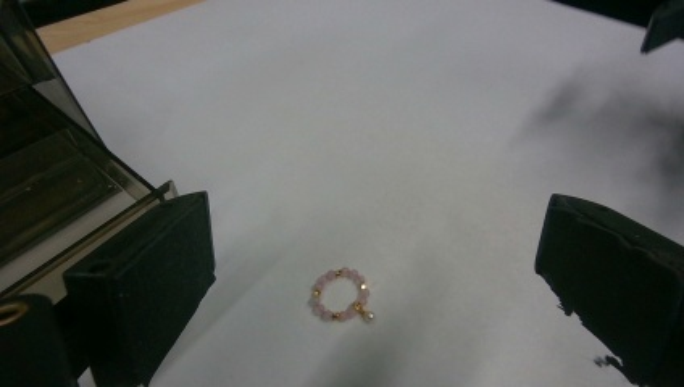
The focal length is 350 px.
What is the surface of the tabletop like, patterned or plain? Plain white, no pattern
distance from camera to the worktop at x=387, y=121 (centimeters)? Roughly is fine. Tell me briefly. The depth is 25 centimetres.
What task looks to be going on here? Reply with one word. Grasping
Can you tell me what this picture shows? A small ring of pink and gold beads lies on a white surface between two dark gripper fingers, with a see-through smoky container at the left.
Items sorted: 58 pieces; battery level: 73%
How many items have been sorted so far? So far, 58 pieces have been sorted.
